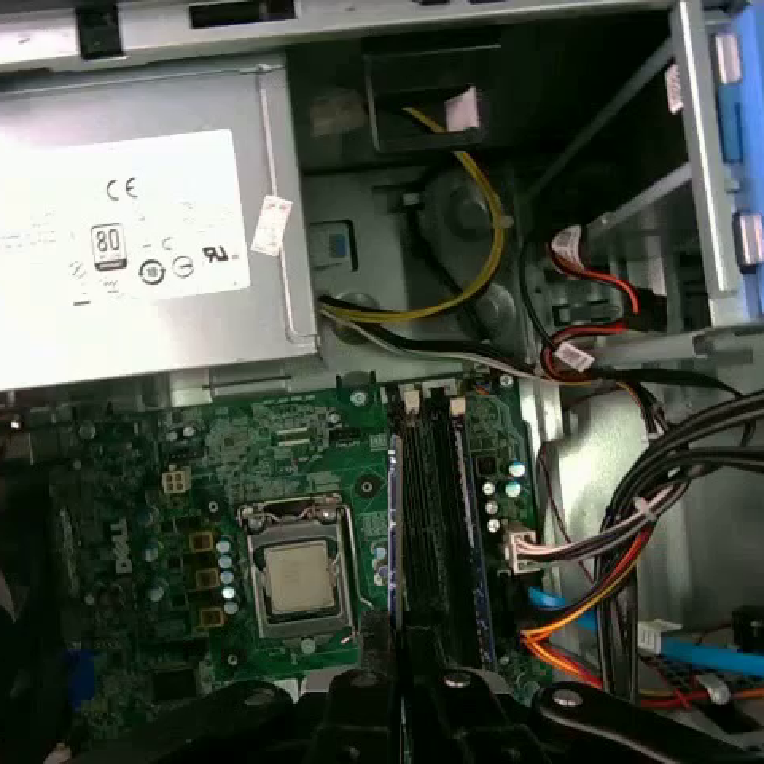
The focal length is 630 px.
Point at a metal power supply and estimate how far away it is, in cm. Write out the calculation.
Location: (86, 226)
Edges: (52, 84), (85, 380)
Size in the image = √((85 - 52)² + (380 - 84)²) = 298 px
Actual size ≈ 8.9 cm
Distance = focal length × actual size / size in the image = 630 × 8.9 / 298 = 18.8 cm
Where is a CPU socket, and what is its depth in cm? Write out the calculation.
Location: (300, 537)
Edges: (292, 499), (312, 635)
Size in the image = √((312 - 292)² + (635 - 499)²) = 137 px
Actual size ≈ 6.7 cm
Distance = focal length × actual size / size in the image = 630 × 6.7 / 137 = 30.8 cm
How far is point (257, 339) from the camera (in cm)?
19.0
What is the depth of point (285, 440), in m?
0.316
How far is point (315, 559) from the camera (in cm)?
30.6
